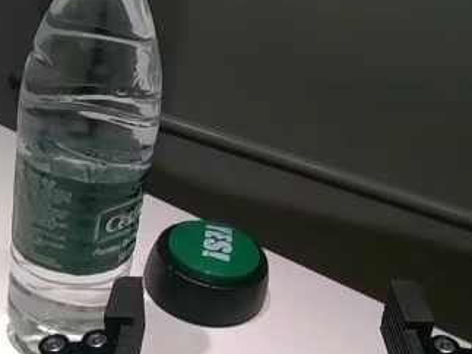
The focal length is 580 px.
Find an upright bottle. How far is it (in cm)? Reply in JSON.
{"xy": [84, 138], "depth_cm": 24.7}
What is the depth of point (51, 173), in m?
0.256
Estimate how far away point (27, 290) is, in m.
0.295
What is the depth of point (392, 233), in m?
0.898
